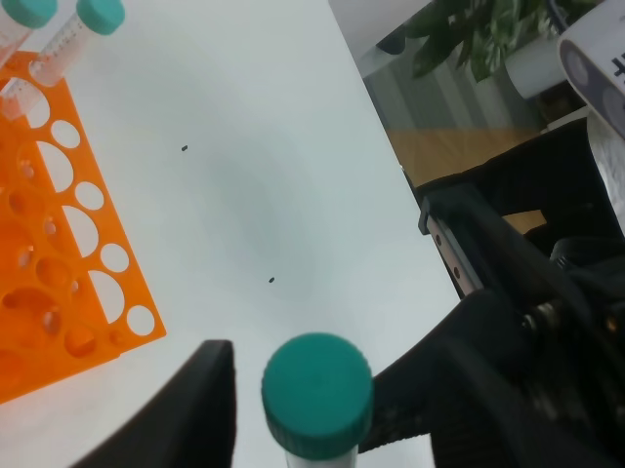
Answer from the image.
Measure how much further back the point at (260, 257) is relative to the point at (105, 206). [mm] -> 163 mm
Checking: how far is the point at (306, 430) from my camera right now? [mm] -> 103 mm
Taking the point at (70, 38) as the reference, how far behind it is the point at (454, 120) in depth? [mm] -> 2832 mm
